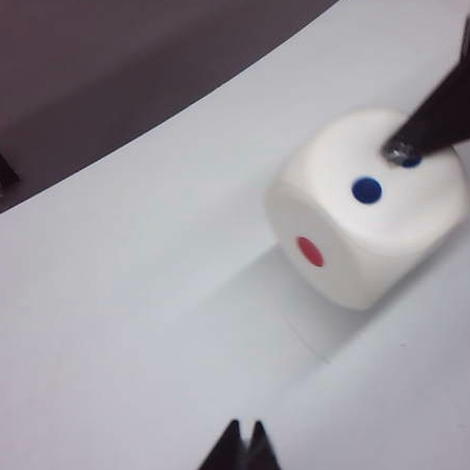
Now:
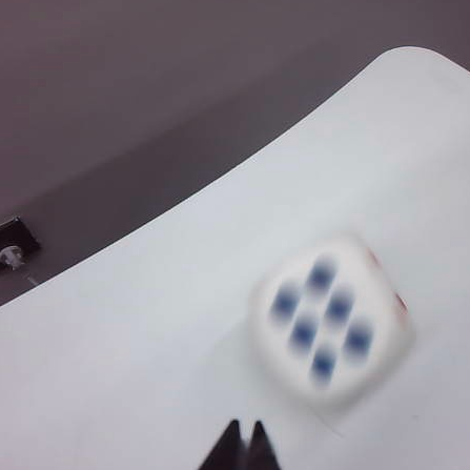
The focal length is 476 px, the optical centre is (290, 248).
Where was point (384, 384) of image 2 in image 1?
[378, 317]
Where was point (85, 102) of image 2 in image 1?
[60, 19]
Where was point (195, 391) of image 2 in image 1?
[182, 322]
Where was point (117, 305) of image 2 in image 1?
[98, 233]
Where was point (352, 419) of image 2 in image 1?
[345, 351]
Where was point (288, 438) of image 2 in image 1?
[279, 370]
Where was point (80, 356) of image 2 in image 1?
[60, 285]
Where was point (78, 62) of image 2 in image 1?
out of view
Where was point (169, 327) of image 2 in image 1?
[155, 257]
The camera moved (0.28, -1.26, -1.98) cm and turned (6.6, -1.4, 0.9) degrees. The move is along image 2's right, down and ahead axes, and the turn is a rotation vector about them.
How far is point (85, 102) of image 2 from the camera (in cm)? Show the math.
Match in image 1: (60, 19)
Lens distortion: small
Corrected for the turn = (60, 19) rotated by (-6.6, 1.4, -0.9) degrees = (81, 89)
Shift in y = 89 - 102 = -13 px
Pixels from centre = 89 - 248 = -159 px
Depth = (focal length · move down - pixels from centre · move ahead) / shift = (476 · (-1.26) - (-159) · (-1.98)) / (-13) = (-599.76 - 314.82) / (-13) = -914.58 / (-13) = 70.4 cm
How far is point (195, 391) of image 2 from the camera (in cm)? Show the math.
Match in image 1: (182, 322)
Lens distortion: small
Corrected for the turn = (182, 322) rotated by (-6.6, 1.4, -0.9) degrees = (193, 381)
Shift in y = 381 - 391 = -10 px
Pixels from centre = 381 - 248 = 133 px
Depth = (focal length · move down - pixels from centre · move ahead) / shift = (476 · (-1.26) - 133 · (-1.98)) / (-10) = (-599.76 - (-263.34)) / (-10) = -336.42 / (-10) = 33.6 cm
